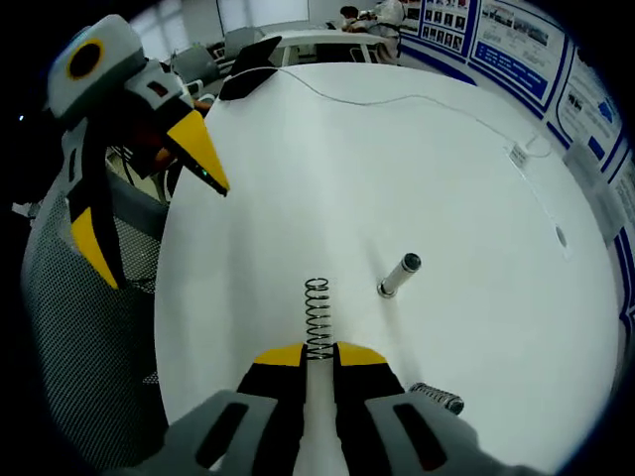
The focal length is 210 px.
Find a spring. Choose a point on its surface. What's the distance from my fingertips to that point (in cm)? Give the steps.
Where the fingertips would meet: pixel (327, 341), depth: about 12.5 cm
Spring: pixel (318, 321), depth: about 15.2 cm
Ahead = object depth - fingertip depth = 15.2 - 12.5 = 2.7 cm
Right of the fingertips: about -0.5 cm
Down from the fingertips: about -0.4 cm
Distance = sqrt(ahead^2 + right^2 + down^2) = sqrt(2.7^2 + (-0.5)^2 + (-0.4)^2) = 2.8 cm
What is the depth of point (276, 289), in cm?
16.5
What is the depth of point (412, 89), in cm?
35.8
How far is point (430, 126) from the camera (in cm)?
27.5
